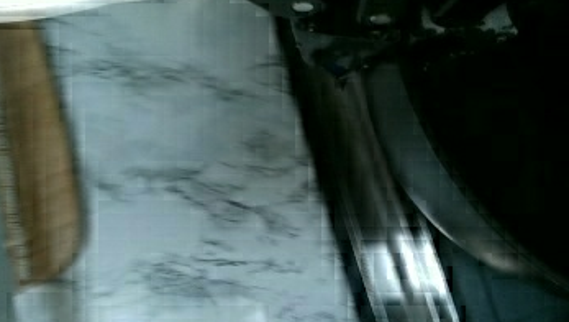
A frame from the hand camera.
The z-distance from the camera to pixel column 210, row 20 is 28 centimeters.
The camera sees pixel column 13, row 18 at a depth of 24 centimeters.
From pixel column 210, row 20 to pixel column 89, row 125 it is 9 centimeters.
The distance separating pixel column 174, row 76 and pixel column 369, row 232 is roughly 13 centimeters.
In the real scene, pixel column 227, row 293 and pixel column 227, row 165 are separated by 6 centimeters, point to point.
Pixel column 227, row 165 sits 26 centimeters from the camera.
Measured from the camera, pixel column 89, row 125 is 25 centimeters away.
